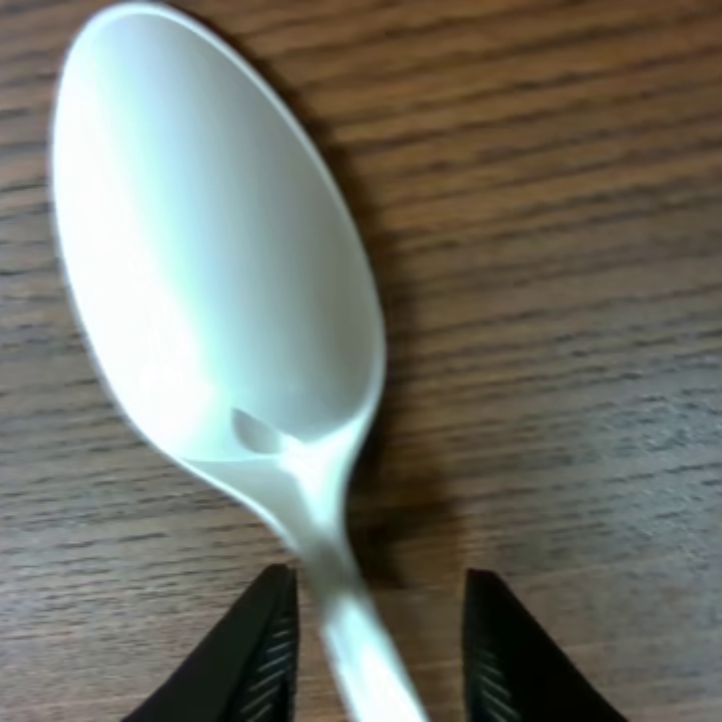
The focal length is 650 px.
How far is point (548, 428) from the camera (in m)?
0.091
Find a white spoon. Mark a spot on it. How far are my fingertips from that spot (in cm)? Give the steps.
Where the fingertips would meet: pixel (377, 598), depth ≈ 9.5 cm
White spoon: pixel (217, 271), depth ≈ 7.8 cm
Ahead = object depth - fingertip depth = 7.8 - 9.5 = -1.7 cm
Right of the fingertips ≈ -1.9 cm
Down from the fingertips ≈ -4.5 cm
Total distance = √(ahead² + right² + down²) = √((-1.7)² + (-1.9)² + (-4.5)²) = 5.2 cm
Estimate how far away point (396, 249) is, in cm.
8.2
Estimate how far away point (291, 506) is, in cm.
9.0
